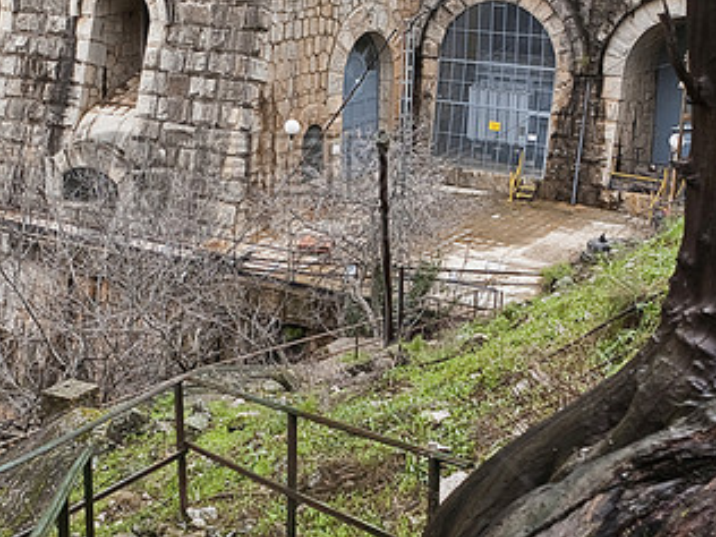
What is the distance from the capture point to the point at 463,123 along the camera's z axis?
1625 cm

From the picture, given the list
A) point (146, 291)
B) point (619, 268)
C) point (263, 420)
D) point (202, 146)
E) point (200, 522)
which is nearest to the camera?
point (200, 522)

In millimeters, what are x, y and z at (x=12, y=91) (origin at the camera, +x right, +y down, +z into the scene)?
(-4751, -2424, 15309)

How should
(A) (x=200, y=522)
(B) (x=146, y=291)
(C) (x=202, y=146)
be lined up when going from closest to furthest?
(A) (x=200, y=522) < (B) (x=146, y=291) < (C) (x=202, y=146)

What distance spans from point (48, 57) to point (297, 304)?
5450 mm

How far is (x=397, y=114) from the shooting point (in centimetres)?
1632

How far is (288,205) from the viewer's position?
13595 millimetres

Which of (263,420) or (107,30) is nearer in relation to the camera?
(263,420)

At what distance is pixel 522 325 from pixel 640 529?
20.4ft

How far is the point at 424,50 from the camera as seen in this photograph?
16148 millimetres

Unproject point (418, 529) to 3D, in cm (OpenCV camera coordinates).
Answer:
(25, 113, 518)

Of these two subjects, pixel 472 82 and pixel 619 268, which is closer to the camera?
pixel 619 268

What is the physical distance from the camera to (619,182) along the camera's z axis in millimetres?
15176

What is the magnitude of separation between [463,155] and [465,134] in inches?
11.4

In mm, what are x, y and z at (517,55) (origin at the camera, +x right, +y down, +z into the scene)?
(2121, -2890, 15718)

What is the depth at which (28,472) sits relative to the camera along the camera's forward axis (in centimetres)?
803

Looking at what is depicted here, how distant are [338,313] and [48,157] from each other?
520 centimetres

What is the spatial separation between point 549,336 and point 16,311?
615cm

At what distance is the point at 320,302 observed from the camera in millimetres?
12237

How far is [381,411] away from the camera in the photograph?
7.06m

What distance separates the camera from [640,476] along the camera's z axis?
2.76 m

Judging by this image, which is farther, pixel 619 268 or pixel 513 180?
pixel 513 180

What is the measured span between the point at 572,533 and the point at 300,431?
14.8ft
